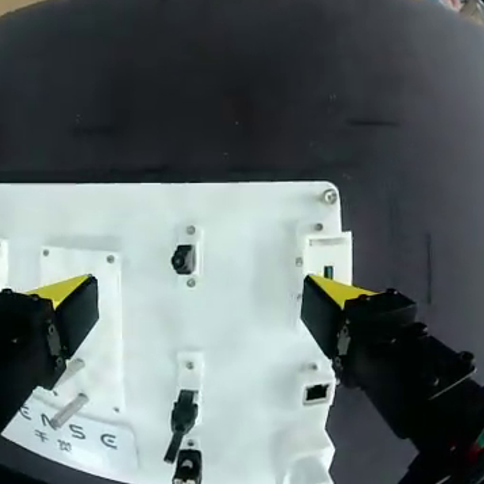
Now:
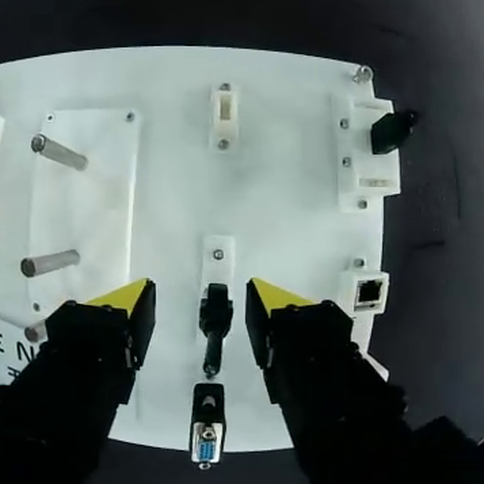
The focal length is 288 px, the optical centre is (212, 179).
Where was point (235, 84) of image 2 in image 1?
[201, 225]
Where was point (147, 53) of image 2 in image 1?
[121, 191]
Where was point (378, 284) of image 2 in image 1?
[325, 386]
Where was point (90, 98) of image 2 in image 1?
[77, 233]
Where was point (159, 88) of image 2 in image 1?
[134, 228]
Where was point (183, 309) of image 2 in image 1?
[168, 400]
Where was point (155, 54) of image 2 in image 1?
[128, 192]
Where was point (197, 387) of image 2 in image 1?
[180, 451]
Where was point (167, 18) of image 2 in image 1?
[139, 144]
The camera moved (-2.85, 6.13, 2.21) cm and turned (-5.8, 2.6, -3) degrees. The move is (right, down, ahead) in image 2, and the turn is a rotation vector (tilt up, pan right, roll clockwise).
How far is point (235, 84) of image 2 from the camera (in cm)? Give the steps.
Same point in image 1: (201, 225)
Lens distortion: small
Corrected for the turn = (201, 225) rotated by (5.8, -2.6, 3) degrees = (186, 195)
Parallax in y = 195 - 84 = 111 px
Pixels from centre = 195 - 179 = 16 px
Depth = (focal length * move down - pixels from centre * move ahead) / parallax = (288 * 6.13 - 16 * 2.21) / 111 = (1765.44 - 35.36) / 111 = 1730.08 / 111 = 15.6 cm
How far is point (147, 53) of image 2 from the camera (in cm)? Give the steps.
Same point in image 1: (121, 191)
Lens distortion: too large to triangulate
Depth ≈ 15.7 cm
